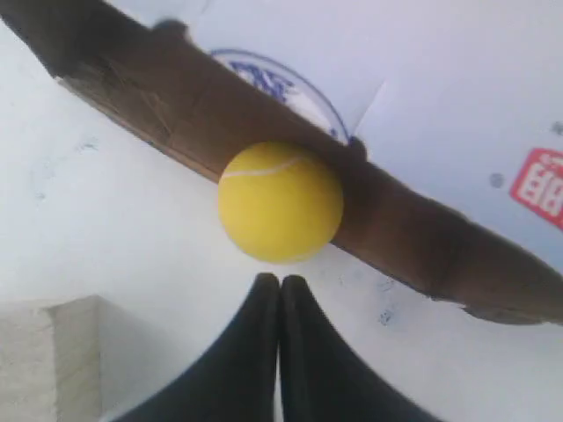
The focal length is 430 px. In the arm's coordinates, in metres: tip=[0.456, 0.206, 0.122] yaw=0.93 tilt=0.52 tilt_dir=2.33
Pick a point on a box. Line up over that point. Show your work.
Box: at (155, 83)
Going straight down, the gripper lands at: (253, 285)
Offset right in the picture ≈ -0.056 m
Offset up in the picture ≈ 0.105 m
Picture right, in the arm's axes = (cos(yaw), sin(yaw)) = (cos(0.93), sin(0.93)) = (0.598, 0.802)
Picture up, in the arm's axes = (-sin(yaw), cos(yaw)) = (-0.802, 0.598)
Move = offset right × picture right + offset up × picture up = -0.056 × (0.598, 0.802) + 0.105 × (-0.802, 0.598) = (-0.118, 0.018) m
New position = tip + move = (0.456, 0.206) + (-0.118, 0.018) = (0.338, 0.224) m
Distance to move = √((-0.118)² + 0.018²) = 0.119 m
Lined up before the move (within 0.02 m)? 0.119 ≥ 0.02, so no
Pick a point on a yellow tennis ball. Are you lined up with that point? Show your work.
Yellow tennis ball: at (280, 197)
Going straight down, the gripper lands at: (253, 285)
Offset right in the picture ≈ 0.007 m
Offset up in the picture ≈ 0.040 m
Picture right, in the arm's axes = (cos(yaw), sin(yaw)) = (cos(0.93), sin(0.93)) = (0.598, 0.802)
Picture up, in the arm's axes = (-sin(yaw), cos(yaw)) = (-0.802, 0.598)
Move = offset right × picture right + offset up × picture up = 0.007 × (0.598, 0.802) + 0.040 × (-0.802, 0.598) = (-0.028, 0.030) m
New position = tip + move = (0.456, 0.206) + (-0.028, 0.030) = (0.428, 0.236) m
Distance to move = √((-0.028)² + 0.030²) = 0.041 m
Lined up (within 0.02 m)? 0.041 ≥ 0.02, so no
